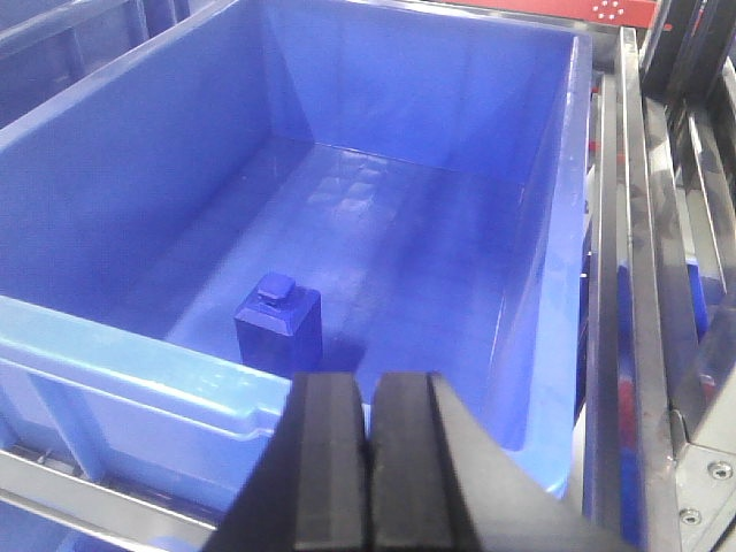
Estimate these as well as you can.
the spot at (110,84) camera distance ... 41.1 centimeters.
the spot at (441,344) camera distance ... 45.8 centimeters.
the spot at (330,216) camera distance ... 57.6 centimeters.
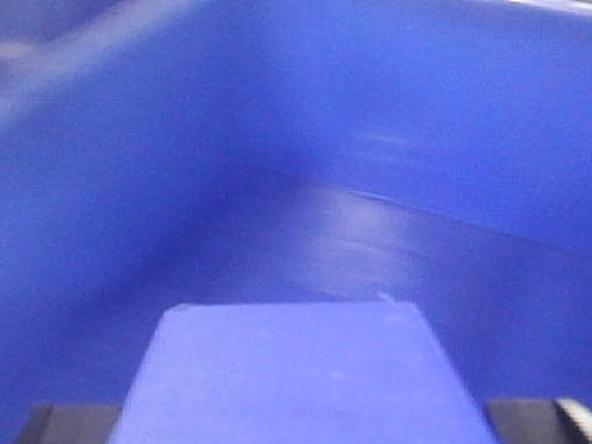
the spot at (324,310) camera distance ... 11.2 centimeters.
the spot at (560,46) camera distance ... 52.4 centimeters.
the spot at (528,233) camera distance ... 58.3 centimeters.
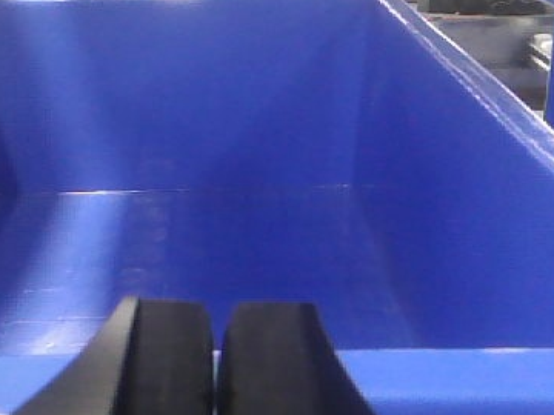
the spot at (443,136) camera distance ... 41.4 centimeters.
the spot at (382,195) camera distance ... 54.8 centimeters.
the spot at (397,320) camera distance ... 47.8 centimeters.
